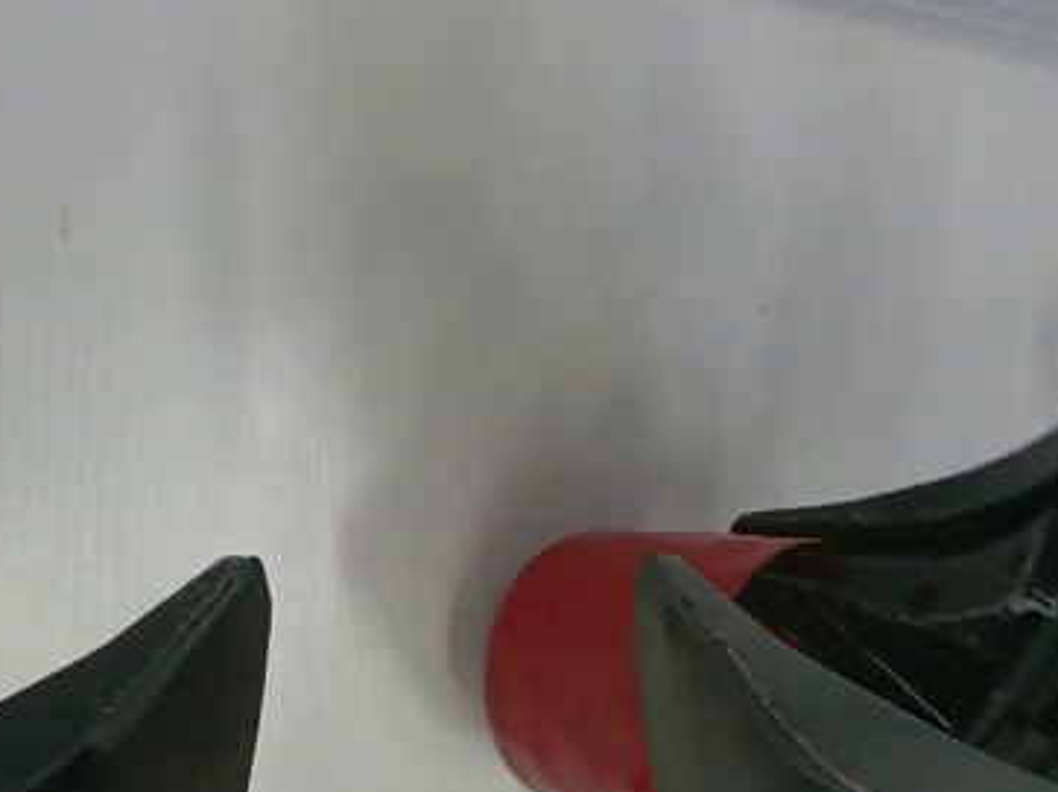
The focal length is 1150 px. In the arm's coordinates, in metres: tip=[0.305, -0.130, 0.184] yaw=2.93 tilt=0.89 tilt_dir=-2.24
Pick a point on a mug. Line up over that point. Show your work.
Mug: at (577, 673)
Going straight down, the gripper lands at: (142, 459)
Offset right in the image ≈ 0.103 m
Offset up in the image ≈ -0.059 m
Image right, in the arm's axes = (cos(yaw), sin(yaw)) = (cos(2.93), sin(2.93)) = (-0.978, 0.210)
Image up, in the arm's axes = (-sin(yaw), cos(yaw)) = (-0.210, -0.978)
Move = offset right × image right + offset up × image up = 0.103 × (-0.978, 0.210) + (-0.059) × (-0.210, -0.978) = (-0.088, 0.079) m
Goal = tip + move = (0.305, -0.130) + (-0.088, 0.079) = (0.217, -0.051) m
Length of the move = √((-0.088)² + 0.079²) = 0.118 m
Already lined up (within 0.02 m)? 0.118 ≥ 0.02, so no
